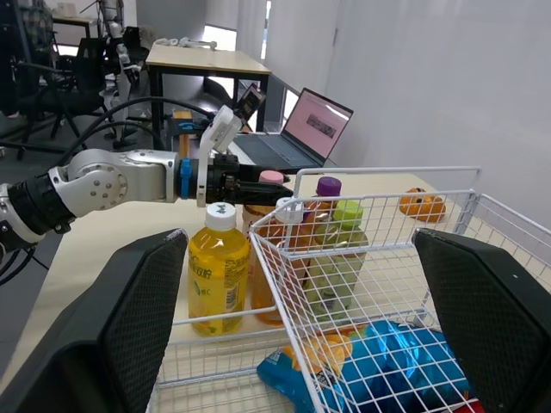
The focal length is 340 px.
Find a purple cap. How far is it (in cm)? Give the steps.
Position in the image: (330, 185)
Opposite edges: (317, 186), (341, 186)
Size in pixels = 341 - 317 = 24 px
Physical size ≈ 2.9 cm
Depth = focal length · physical size / size in pixels = 340 · 2.9 / 24 = 41.1 cm
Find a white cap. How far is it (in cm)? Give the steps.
Position in the image: (220, 212)
Opposite edges: (206, 216), (235, 216)
Size in pixels = 235 - 206 = 29 px
Physical size ≈ 2.7 cm
Depth = focal length · physical size / size in pixels = 340 · 2.7 / 29 = 31.7 cm
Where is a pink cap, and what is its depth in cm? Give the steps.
Position in the image: (270, 176)
Opposite edges: (260, 176), (283, 177)
Size in pixels = √((283 - 260)² + (177 - 176)²) = 23 px
Physical size ≈ 2.8 cm
Depth = focal length · physical size / size in pixels = 340 · 2.8 / 23 = 41.4 cm
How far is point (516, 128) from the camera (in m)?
0.725
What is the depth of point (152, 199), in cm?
37.9
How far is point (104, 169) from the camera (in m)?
0.335
